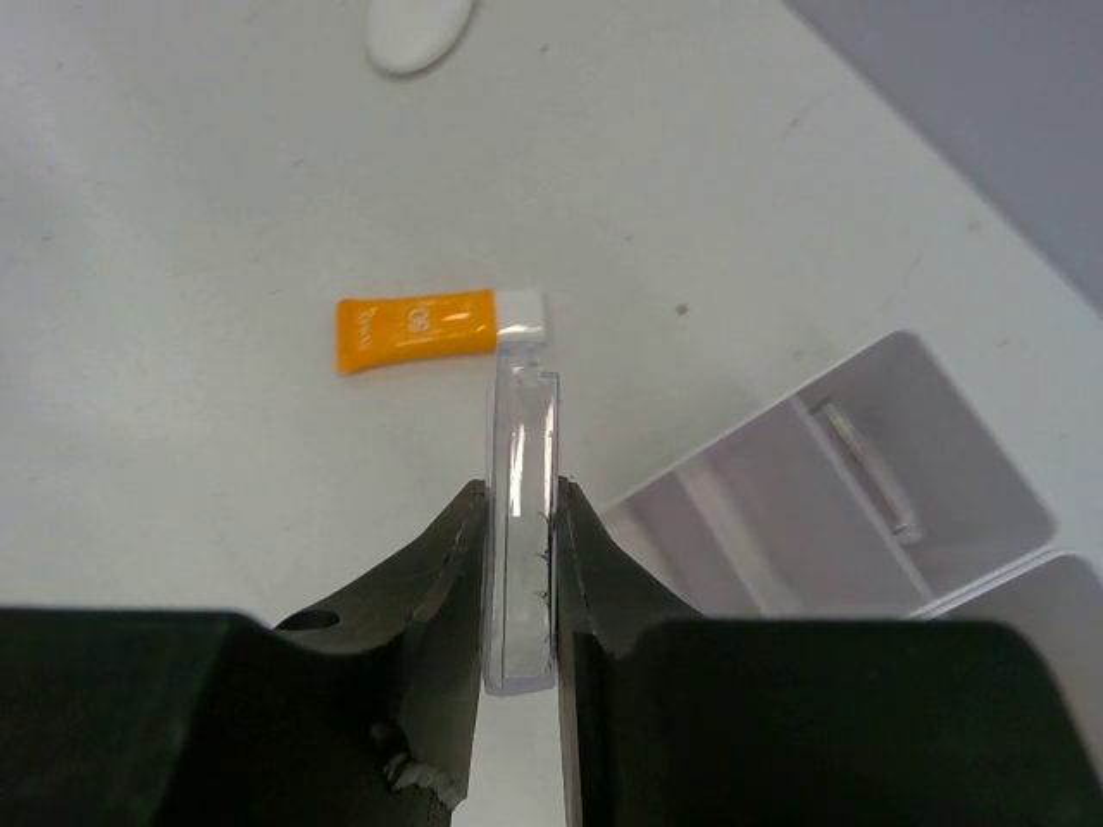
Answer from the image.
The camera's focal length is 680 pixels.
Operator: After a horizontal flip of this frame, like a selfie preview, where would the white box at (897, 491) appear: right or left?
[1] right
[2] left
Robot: 2
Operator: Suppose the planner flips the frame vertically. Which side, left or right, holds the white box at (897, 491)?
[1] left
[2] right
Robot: 2
